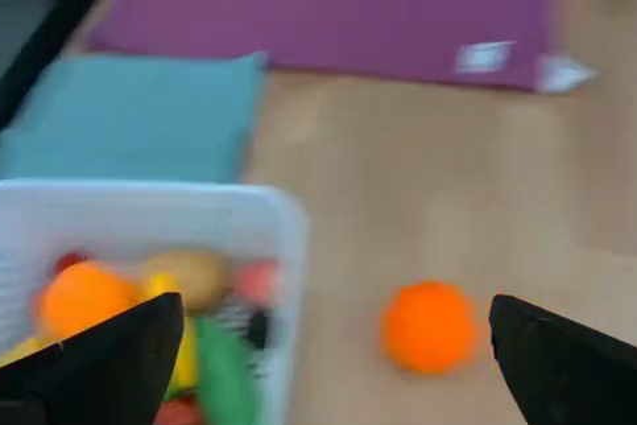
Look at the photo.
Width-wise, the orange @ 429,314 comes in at 50 millimeters.
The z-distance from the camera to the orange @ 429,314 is 231 millimeters.
